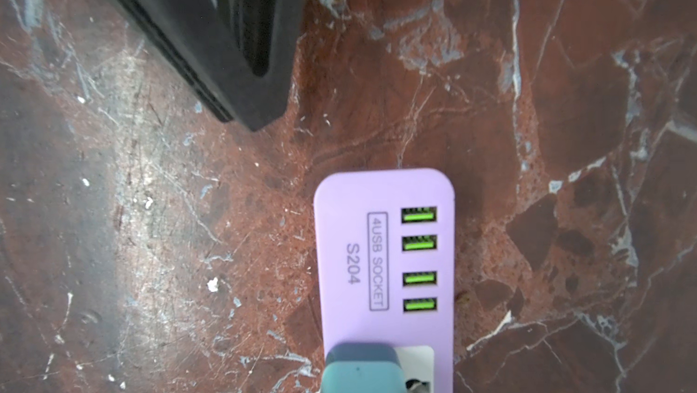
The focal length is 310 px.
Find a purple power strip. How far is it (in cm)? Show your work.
Pixel: (361, 201)
Opposite edges: (321, 302), (453, 302)
Apparent size = 453 - 321 = 132 px
Physical size: about 4.8 cm
Depth = focal length * physical size / apparent size = 310 * 4.8 / 132 = 11.3 cm
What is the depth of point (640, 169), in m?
0.142
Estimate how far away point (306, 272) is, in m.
0.143
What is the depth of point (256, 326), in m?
0.146
